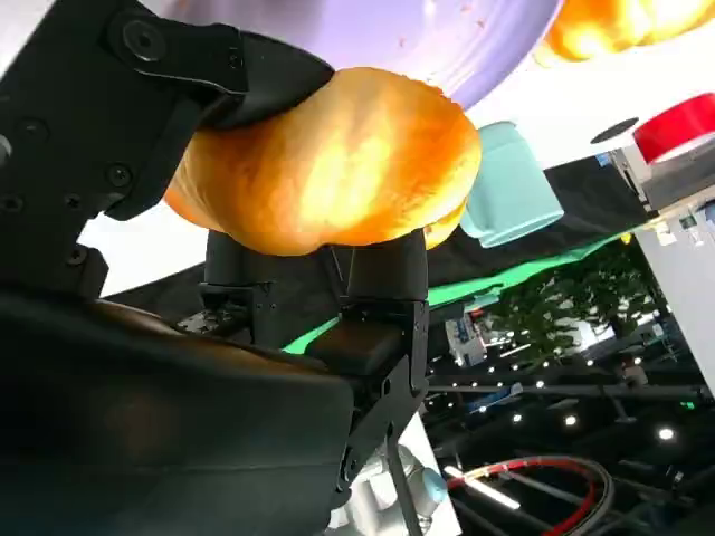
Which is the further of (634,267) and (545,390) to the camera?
(545,390)

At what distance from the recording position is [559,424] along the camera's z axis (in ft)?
15.52

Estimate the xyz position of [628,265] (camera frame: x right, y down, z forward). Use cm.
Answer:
(227.5, -5.7, 365.2)

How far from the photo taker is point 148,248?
1.270ft

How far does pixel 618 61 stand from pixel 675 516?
13.434ft

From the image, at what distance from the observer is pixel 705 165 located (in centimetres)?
159.4

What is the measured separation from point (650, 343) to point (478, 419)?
6.361 feet

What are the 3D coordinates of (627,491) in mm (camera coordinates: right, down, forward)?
(2208, 1807, 3548)

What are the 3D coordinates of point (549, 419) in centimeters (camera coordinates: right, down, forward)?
(209.8, 162.0, 477.3)

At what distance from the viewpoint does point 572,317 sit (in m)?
4.01

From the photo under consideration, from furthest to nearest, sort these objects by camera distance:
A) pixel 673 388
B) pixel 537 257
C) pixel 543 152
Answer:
pixel 673 388
pixel 537 257
pixel 543 152

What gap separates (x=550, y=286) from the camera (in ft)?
13.33

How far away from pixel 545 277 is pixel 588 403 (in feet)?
5.49

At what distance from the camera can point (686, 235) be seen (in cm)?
191.9

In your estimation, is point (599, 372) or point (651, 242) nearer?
point (651, 242)

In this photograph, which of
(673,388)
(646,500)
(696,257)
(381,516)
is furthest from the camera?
(673,388)

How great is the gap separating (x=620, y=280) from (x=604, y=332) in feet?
2.15

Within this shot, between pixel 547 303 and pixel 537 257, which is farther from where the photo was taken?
pixel 547 303

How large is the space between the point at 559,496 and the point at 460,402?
4.295 ft

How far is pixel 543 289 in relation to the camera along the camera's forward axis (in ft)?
13.43

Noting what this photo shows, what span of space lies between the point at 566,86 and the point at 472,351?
4979 mm

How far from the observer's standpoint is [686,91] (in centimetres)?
47.7

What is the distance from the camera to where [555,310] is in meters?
4.06
